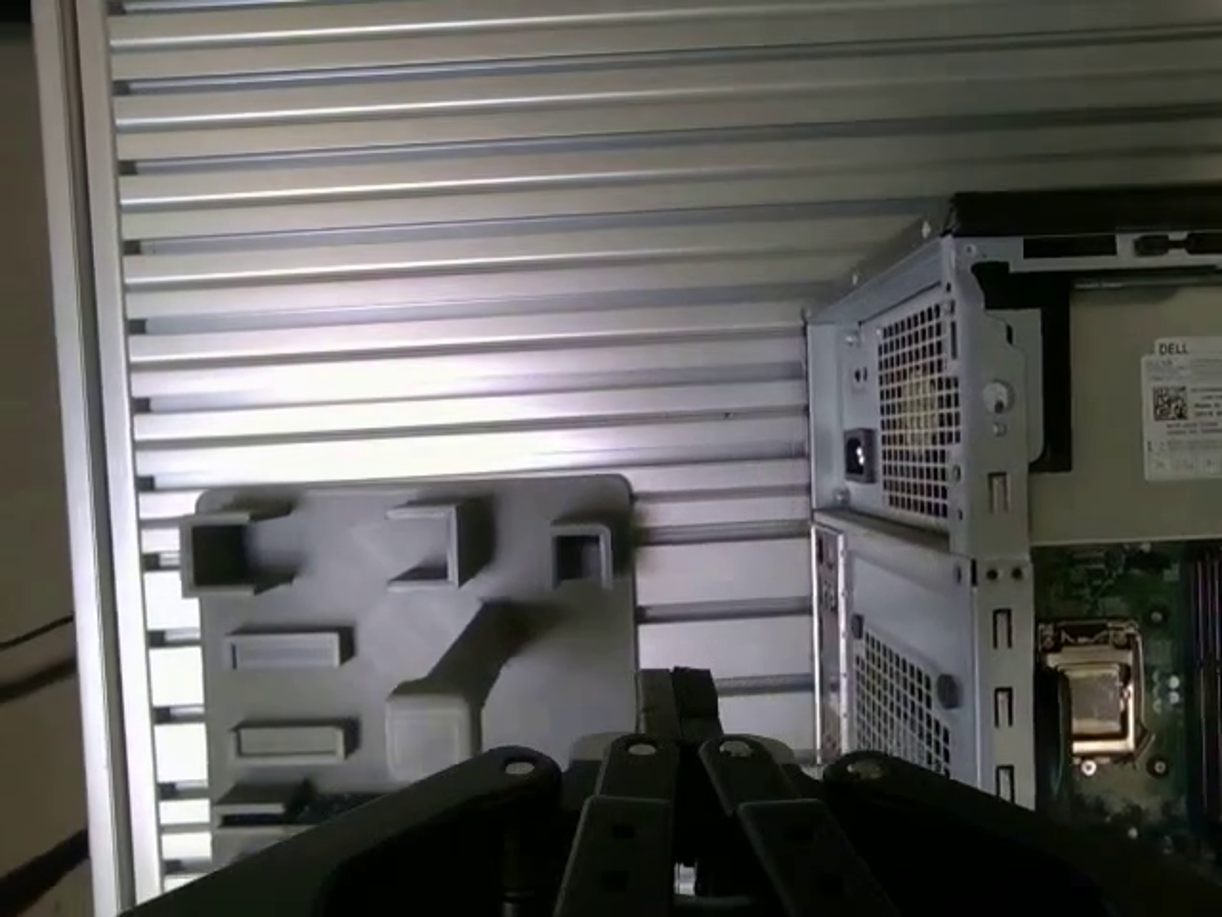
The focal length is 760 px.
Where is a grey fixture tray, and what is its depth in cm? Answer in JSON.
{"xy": [401, 629], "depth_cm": 37.5}
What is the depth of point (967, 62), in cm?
36.9
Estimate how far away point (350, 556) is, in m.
0.375
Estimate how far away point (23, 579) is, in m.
1.195
